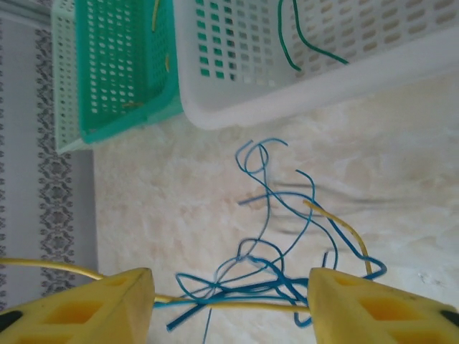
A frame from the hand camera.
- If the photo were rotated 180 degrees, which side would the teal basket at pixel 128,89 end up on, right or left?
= right
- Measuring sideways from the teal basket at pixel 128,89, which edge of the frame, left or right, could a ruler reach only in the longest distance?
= right
